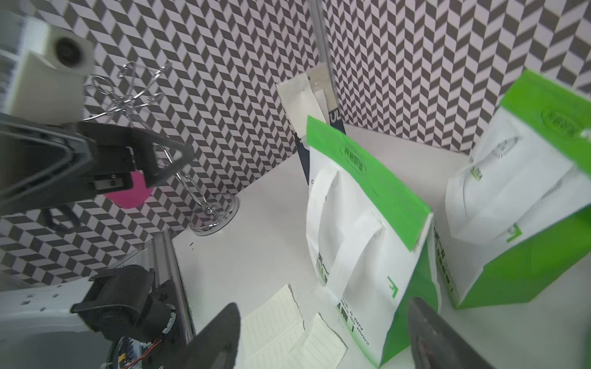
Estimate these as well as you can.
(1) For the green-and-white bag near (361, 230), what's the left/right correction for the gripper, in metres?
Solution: right: 0.04 metres
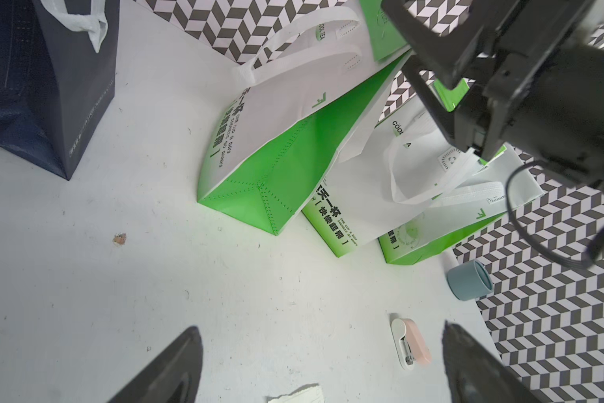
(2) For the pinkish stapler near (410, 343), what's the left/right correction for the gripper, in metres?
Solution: right: 0.15 metres
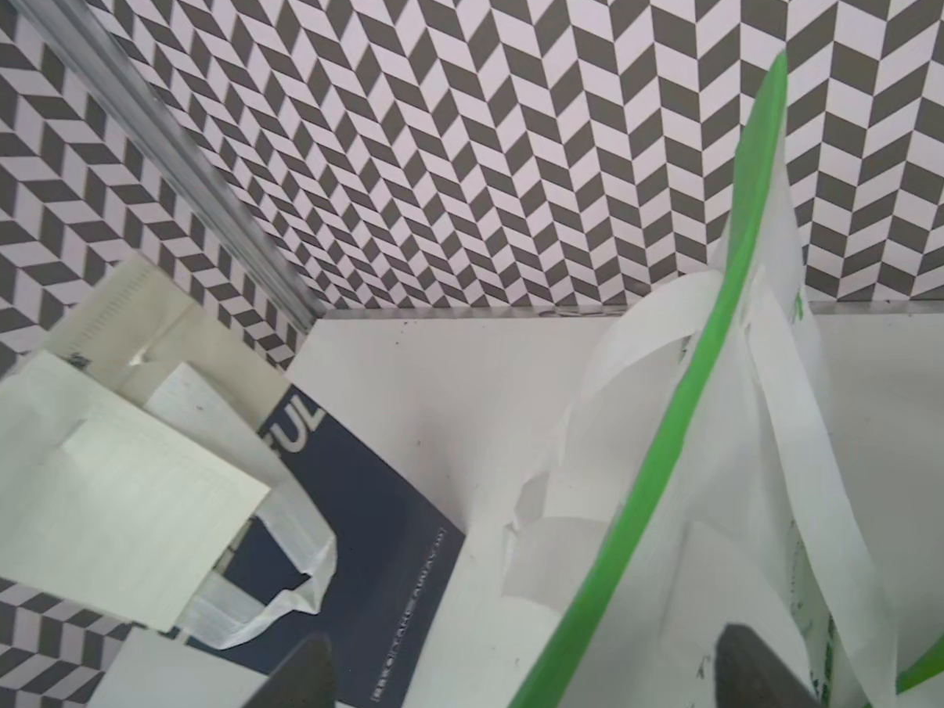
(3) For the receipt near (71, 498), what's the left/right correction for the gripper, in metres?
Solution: left: 0.17 metres
